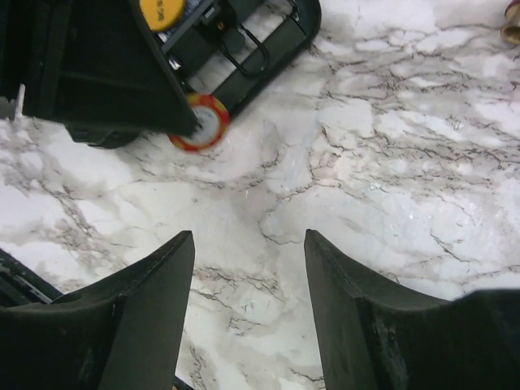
Q: To get my fingers lined up with the yellow round chip at (163, 12), which way and how far do I move sideways? Report lengths in inches. Reply in plain English.
A: The left/right gap between the gripper fingers and the yellow round chip at (163, 12) measures 3 inches to the left.
Q: how far ahead along the gripper direction is the yellow round chip at (163, 12)
Report lengths in inches. Reply in plain English.
A: Depth-wise, along the approach, the yellow round chip at (163, 12) lies in front of the fingers by 9 inches.
